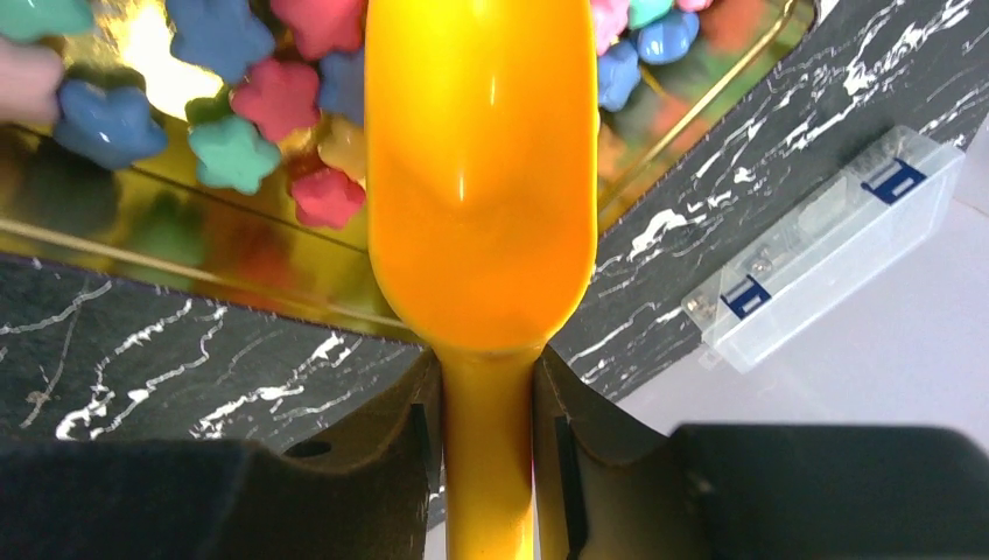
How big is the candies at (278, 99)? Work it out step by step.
Actual size ≈ 2.2 cm
Edge pixels: (257, 126), (308, 65)
Size in the image = √((308 - 257)² + (126 - 65)²) = 80 px
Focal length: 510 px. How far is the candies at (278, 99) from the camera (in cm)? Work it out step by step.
Distance = focal length × actual size / size in the image = 510 × 2.2 / 80 = 14.0 cm
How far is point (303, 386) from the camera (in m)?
0.261
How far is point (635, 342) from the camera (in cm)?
41.6
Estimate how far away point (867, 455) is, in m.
0.032
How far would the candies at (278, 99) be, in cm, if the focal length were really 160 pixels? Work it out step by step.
Distance = focal length × actual size / size in the image = 160 × 2.2 / 80 = 4.4 cm
